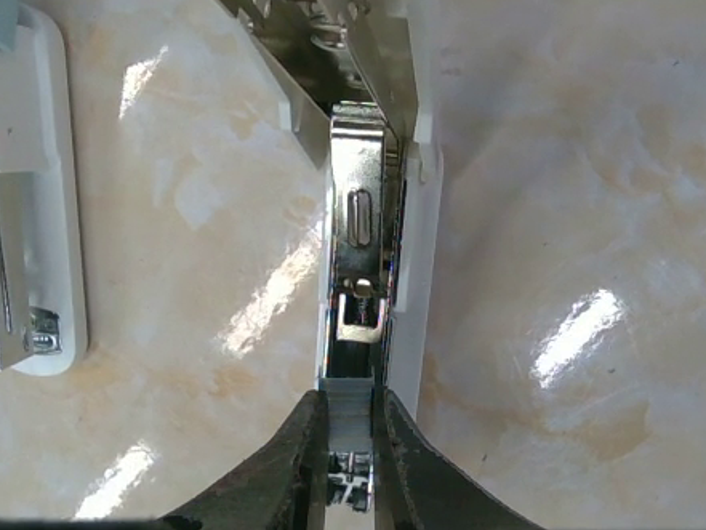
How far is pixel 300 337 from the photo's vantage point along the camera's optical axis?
0.18 meters

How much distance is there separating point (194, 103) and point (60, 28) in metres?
0.04

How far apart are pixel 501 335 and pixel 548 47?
0.07 metres

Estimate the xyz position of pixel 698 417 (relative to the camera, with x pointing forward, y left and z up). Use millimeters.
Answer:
(164, -94, -41)

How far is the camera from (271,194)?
17.7 centimetres

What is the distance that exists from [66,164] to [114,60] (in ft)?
0.10

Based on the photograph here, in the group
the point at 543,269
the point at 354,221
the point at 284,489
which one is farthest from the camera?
the point at 543,269

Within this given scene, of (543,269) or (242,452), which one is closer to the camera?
(543,269)

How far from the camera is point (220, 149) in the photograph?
17.8 cm

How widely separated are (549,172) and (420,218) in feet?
0.12

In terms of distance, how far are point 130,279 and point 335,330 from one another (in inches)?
3.02

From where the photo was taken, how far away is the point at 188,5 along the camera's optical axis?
0.17 m

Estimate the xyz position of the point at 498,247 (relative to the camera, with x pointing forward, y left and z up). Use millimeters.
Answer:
(167, -39, 5)

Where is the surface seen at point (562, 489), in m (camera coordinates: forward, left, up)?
(0.176, -0.061, -0.065)

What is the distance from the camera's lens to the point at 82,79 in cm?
18.2

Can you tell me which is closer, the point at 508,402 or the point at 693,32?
the point at 693,32

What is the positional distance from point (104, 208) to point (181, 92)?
0.04m

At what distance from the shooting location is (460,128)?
16.4cm

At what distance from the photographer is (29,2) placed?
0.594 feet

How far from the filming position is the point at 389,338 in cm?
14.9

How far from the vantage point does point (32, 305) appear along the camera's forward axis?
0.19m

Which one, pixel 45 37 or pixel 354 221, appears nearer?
pixel 354 221

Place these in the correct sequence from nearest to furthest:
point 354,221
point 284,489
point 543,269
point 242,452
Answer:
point 284,489 → point 354,221 → point 543,269 → point 242,452
